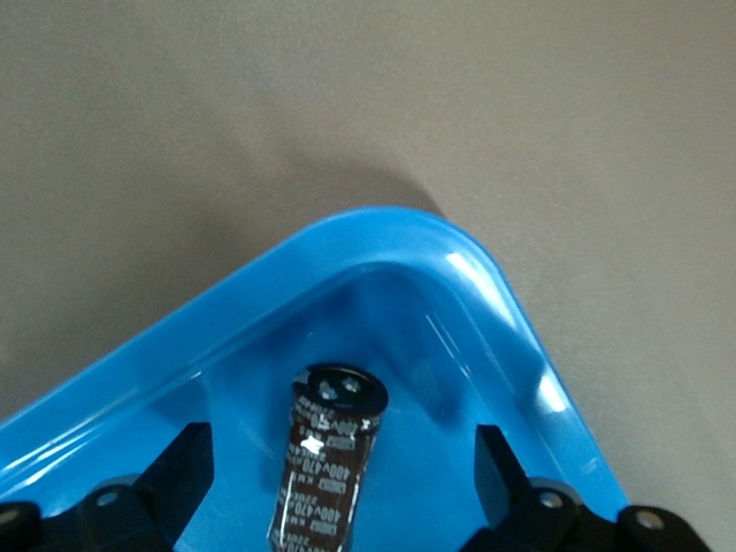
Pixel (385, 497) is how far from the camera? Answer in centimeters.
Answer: ~16.8 cm
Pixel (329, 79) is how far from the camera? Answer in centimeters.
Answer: ~12.6 cm
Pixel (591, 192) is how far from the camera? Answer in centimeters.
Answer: ~13.8 cm
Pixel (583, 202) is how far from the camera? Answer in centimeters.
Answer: ~13.9 cm
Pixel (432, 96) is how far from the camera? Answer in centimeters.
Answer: ~12.8 cm
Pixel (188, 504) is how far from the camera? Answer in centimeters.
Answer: ~13.1 cm
